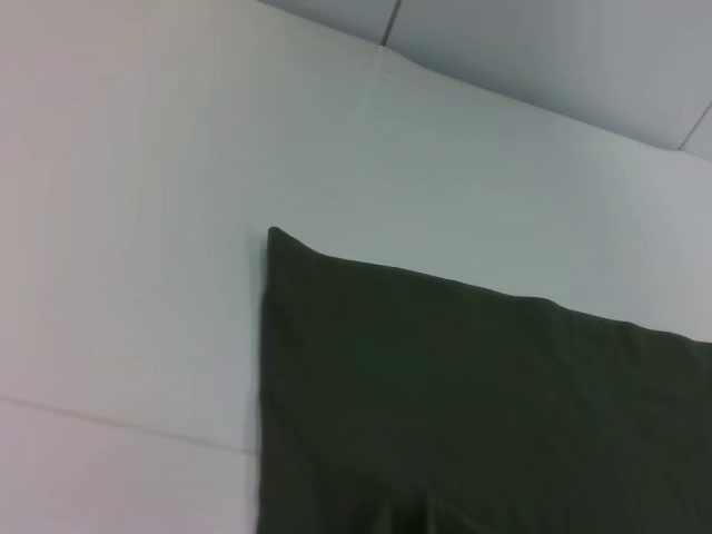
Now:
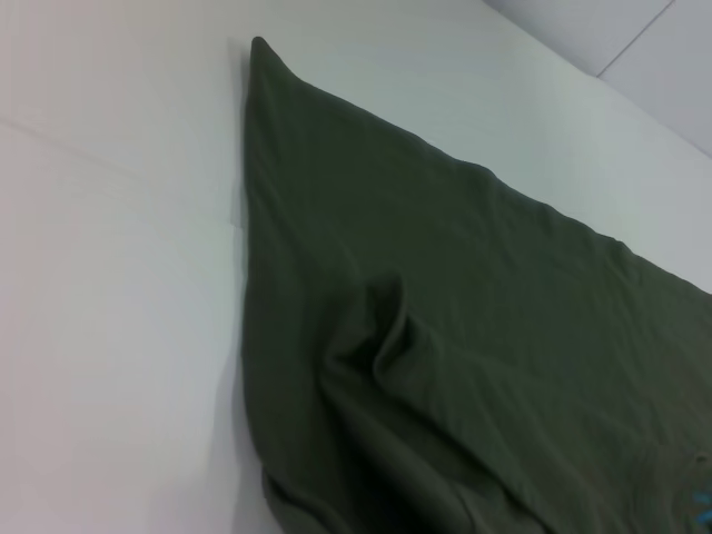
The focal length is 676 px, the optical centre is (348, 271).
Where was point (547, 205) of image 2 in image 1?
[629, 323]
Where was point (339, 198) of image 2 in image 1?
[369, 384]
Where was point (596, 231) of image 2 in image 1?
[695, 340]
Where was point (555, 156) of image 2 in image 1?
[635, 258]
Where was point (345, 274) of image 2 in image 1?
[377, 480]
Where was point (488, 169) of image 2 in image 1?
[550, 299]
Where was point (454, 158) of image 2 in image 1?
[506, 295]
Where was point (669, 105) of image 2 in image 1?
out of view
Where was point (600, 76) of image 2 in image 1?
[681, 147]
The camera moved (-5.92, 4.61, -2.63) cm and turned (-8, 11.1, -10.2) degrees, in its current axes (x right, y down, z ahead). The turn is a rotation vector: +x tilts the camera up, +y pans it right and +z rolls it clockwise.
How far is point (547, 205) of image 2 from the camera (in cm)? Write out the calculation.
Same point in image 1: (629, 323)
Lens distortion: small
With the camera's turn undone = (629, 323) rotated by (8, -11.1, 10.2) degrees = (480, 263)
Disparity in x = 480 - 547 = -67 px
Pixels from centre = 480 - 348 = 132 px
Depth = (focal length * move right - pixels from centre * move ahead) / disparity = (676 * (-5.92) - 132 * (-2.63)) / (-67) = (-4001.92 - (-347.16)) / (-67) = -3654.76 / (-67) = 54.5 cm
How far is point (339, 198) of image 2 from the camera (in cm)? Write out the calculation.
Same point in image 1: (369, 384)
Lens distortion: small
With the camera's turn undone = (369, 384) rotated by (8, -11.1, 10.2) degrees = (226, 280)
Disparity in x = 226 - 339 = -113 px
Pixels from centre = 226 - 348 = -122 px
Depth = (focal length * move right - pixels from centre * move ahead) / disparity = (676 * (-5.92) - (-122) * (-2.63)) / (-113) = (-4001.92 - 320.86) / (-113) = -4322.78 / (-113) = 38.3 cm
